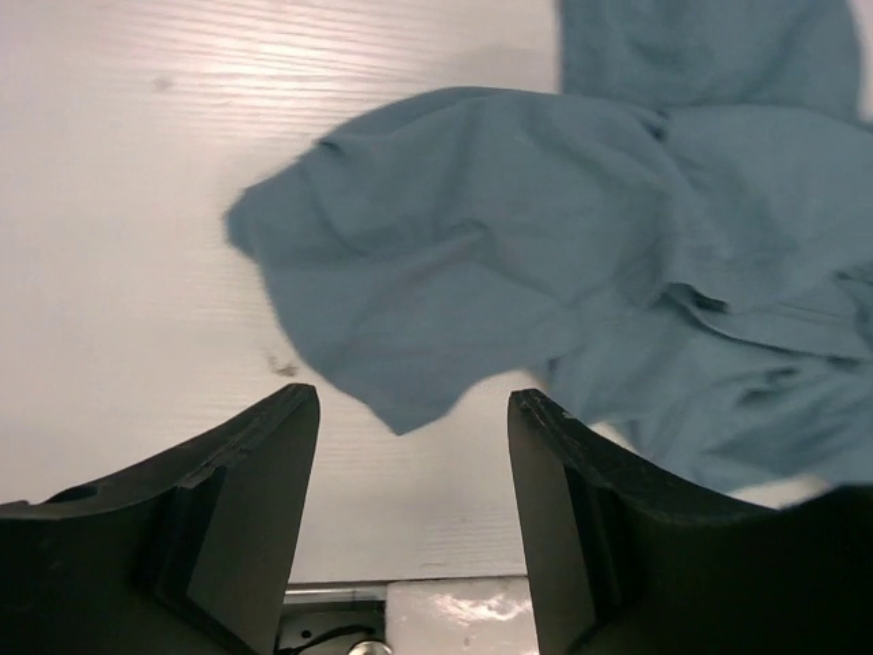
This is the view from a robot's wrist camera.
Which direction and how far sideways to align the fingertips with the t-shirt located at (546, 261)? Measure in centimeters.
6.8 centimeters right
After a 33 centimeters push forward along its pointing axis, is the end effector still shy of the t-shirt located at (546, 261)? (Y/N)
N
